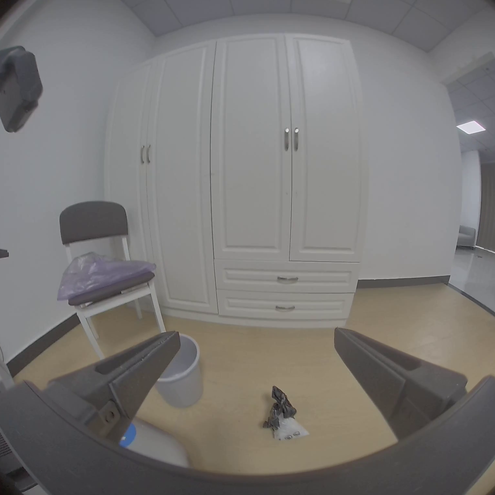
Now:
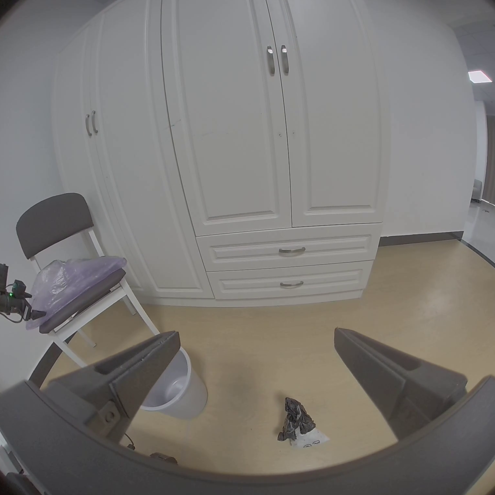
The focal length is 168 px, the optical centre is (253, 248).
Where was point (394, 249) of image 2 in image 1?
[379, 291]
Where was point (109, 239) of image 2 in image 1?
[137, 248]
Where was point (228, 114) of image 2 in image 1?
[253, 173]
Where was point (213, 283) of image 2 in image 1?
[219, 299]
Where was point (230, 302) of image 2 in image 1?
[231, 319]
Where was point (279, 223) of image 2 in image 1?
[280, 256]
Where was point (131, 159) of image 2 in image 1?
[175, 190]
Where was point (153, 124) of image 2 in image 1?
[197, 169]
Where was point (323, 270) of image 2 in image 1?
[311, 298]
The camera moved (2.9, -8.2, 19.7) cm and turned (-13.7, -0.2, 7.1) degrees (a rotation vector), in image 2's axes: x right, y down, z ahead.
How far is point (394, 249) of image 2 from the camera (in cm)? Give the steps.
Same point in image 1: (379, 291)
Lens distortion: too large to triangulate
Depth ~ 118.6 cm
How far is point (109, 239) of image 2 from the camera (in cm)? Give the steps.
Same point in image 1: (137, 248)
Lens distortion: too large to triangulate
Depth ~ 73.2 cm
